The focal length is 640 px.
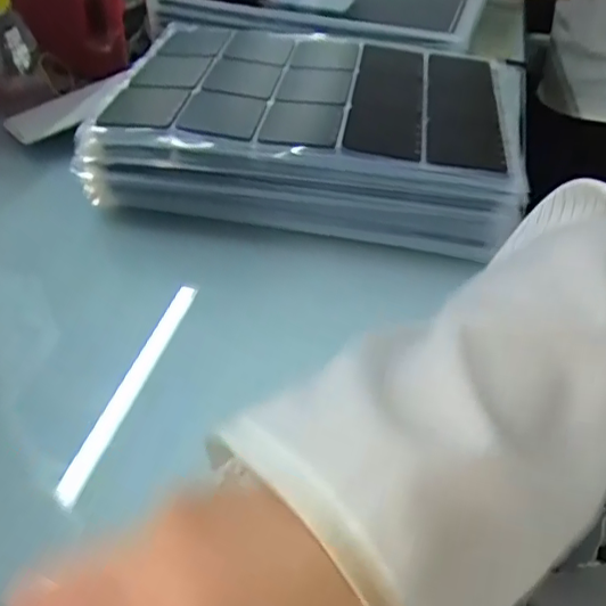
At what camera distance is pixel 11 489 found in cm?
54.6

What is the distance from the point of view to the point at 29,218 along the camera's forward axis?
500mm

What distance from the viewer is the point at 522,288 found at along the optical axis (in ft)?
0.88

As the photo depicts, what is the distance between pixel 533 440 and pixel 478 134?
0.998 feet

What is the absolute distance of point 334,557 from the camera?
0.18m

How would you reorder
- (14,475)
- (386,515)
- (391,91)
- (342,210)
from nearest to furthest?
(386,515)
(342,210)
(391,91)
(14,475)

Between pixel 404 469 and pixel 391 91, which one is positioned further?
pixel 391 91

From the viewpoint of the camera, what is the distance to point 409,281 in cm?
42.3

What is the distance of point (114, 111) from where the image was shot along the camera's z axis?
419 millimetres

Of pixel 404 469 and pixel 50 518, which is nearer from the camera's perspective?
pixel 404 469

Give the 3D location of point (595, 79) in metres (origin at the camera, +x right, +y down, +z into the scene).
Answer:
(0.435, -0.333, 0.946)

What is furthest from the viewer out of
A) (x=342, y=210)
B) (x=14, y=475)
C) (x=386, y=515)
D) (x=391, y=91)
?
(x=14, y=475)

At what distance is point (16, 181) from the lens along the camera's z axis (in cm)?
48.5

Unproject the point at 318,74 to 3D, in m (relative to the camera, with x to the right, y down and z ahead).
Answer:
(0.012, -0.174, 0.485)

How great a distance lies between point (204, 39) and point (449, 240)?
27.5cm

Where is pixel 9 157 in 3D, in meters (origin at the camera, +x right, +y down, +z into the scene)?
(-0.221, -0.110, 0.479)

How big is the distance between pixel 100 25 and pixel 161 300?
0.28 meters

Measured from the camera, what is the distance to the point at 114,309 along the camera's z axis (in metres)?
0.54

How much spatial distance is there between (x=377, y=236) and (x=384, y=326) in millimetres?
86

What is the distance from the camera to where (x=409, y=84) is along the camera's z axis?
489 mm

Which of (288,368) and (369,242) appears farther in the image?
(288,368)

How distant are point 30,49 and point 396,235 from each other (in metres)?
0.36

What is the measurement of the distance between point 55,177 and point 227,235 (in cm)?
15.7
